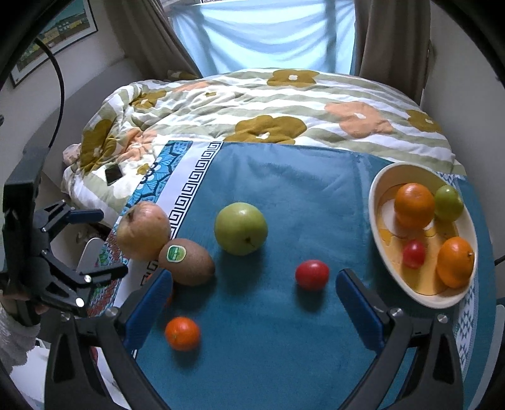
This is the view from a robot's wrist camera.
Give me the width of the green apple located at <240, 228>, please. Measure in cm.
Edge to edge, the green apple located at <240, 228> spans 5.4 centimetres.
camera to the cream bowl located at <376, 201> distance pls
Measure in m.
The cream bowl located at <376, 201> lies at roughly 0.199 metres from the camera.
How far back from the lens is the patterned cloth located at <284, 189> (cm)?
The depth of the patterned cloth located at <284, 189> is 25.2 centimetres.
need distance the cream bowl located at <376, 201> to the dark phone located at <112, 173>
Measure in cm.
The direct distance between the cream bowl located at <376, 201> and the dark phone located at <112, 173> works out to 89.9 centimetres.
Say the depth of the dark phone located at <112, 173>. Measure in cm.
The dark phone located at <112, 173> appears at a camera distance of 66.2 centimetres.
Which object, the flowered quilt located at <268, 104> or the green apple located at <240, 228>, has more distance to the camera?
Ranking the flowered quilt located at <268, 104> and the green apple located at <240, 228> by depth, the farther comes out as the flowered quilt.
